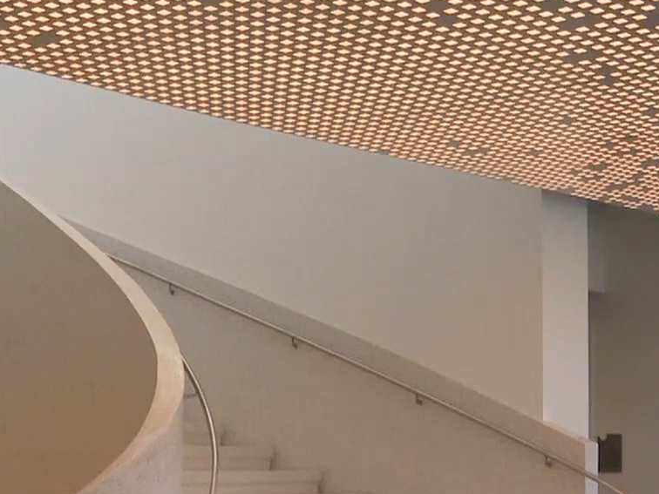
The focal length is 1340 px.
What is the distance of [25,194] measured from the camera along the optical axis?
885 cm

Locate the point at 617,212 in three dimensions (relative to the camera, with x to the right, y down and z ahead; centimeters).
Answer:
(224, -27, 1060)

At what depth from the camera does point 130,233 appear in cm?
1154

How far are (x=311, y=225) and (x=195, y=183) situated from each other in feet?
4.49

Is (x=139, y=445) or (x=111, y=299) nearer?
(x=139, y=445)

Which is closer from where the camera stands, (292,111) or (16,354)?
(292,111)

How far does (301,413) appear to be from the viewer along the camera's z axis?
9.53 metres

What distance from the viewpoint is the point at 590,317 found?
1056 cm

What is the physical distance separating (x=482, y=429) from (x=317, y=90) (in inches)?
126

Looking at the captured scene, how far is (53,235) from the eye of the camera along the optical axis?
28.0ft

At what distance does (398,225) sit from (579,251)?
4.25ft

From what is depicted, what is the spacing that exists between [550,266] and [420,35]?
3.84 meters

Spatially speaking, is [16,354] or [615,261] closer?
[16,354]

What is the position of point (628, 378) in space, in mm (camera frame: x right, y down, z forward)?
(2256, 1000, 10273)

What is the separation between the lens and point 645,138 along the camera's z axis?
7173 millimetres

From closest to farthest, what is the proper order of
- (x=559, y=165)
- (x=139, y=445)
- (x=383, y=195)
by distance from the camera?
(x=139, y=445) < (x=559, y=165) < (x=383, y=195)

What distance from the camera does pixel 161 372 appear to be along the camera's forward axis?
22.9 ft

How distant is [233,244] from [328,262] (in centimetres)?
100

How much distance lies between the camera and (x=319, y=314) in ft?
32.8

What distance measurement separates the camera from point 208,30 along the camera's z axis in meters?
5.31

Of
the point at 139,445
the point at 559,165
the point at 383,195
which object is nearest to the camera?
the point at 139,445

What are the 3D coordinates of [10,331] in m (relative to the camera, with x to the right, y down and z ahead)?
(-2.11, 0.56, 8.75)

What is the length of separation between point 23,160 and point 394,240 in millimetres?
4481
